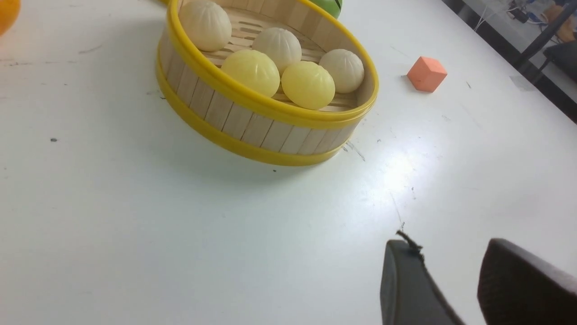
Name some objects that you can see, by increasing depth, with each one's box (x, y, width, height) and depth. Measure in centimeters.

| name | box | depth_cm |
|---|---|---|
| bamboo steamer basket | [156, 0, 223, 166] | 34.9 |
| yellow bun | [221, 49, 59, 48] | 36.2 |
| yellow bun | [282, 61, 53, 49] | 39.1 |
| orange cube | [407, 56, 40, 37] | 58.9 |

